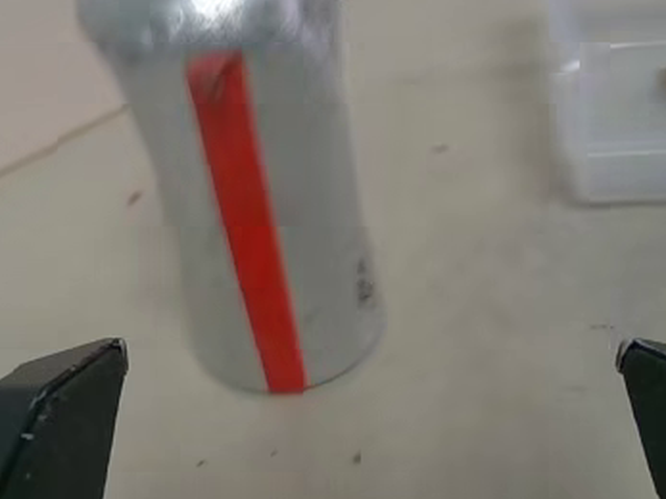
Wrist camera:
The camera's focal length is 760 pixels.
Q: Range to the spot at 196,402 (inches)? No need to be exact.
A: Around 7 in.
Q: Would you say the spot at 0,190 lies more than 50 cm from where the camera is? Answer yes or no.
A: No.
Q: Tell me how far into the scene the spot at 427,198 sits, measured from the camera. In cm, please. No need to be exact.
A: Around 23 cm.
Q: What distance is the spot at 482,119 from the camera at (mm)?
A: Around 250 mm.
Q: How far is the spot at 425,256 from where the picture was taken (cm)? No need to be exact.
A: Around 21 cm.
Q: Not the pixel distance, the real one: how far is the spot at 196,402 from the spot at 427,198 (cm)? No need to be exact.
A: Around 9 cm.
